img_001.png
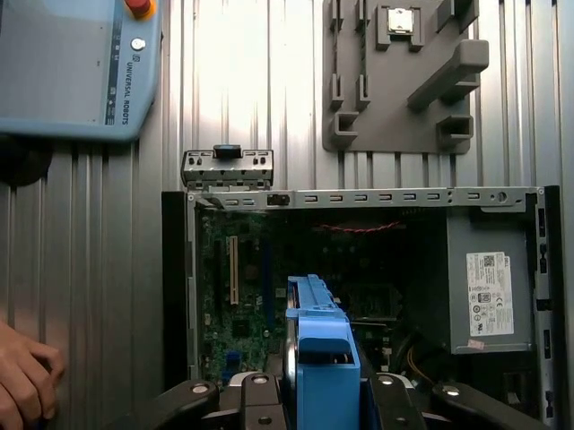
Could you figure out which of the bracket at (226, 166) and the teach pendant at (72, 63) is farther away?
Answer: The teach pendant.
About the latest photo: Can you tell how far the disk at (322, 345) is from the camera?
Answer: About 4.6 inches.
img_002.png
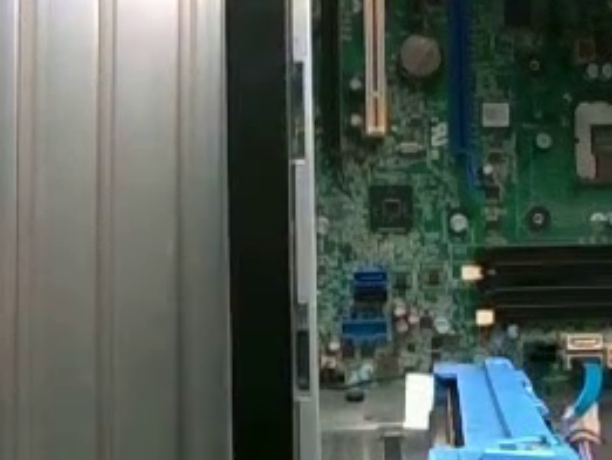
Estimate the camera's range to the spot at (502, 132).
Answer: About 17.5 inches.
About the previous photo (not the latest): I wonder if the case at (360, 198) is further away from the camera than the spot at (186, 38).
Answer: No.
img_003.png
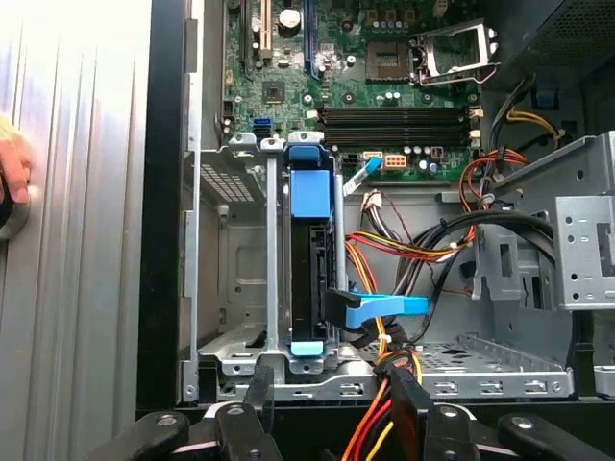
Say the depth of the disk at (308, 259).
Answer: About 8.2 inches.
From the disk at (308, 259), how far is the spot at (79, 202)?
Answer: About 11.0 inches.
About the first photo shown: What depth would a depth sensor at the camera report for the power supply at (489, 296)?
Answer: About 13.0 inches.
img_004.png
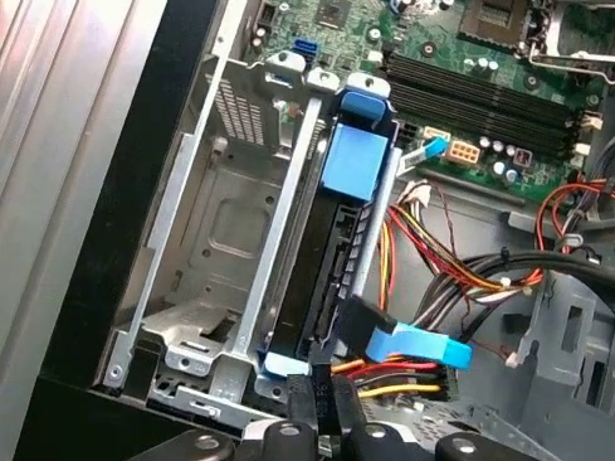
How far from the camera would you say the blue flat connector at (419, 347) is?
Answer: About 7.1 inches.
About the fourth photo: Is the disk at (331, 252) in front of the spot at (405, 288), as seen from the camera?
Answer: Yes.
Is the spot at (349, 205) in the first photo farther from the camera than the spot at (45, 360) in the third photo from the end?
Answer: No.
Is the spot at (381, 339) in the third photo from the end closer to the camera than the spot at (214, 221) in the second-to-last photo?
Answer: No.
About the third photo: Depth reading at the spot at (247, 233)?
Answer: About 14.2 inches.
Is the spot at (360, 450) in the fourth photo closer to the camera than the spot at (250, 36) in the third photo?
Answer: Yes.
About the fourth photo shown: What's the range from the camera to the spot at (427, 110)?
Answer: About 13.3 inches.
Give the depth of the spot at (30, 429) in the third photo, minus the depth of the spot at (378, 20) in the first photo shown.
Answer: -5.5 inches.
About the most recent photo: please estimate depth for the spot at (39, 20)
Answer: About 13.8 inches.
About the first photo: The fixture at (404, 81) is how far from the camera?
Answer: About 19.3 inches.
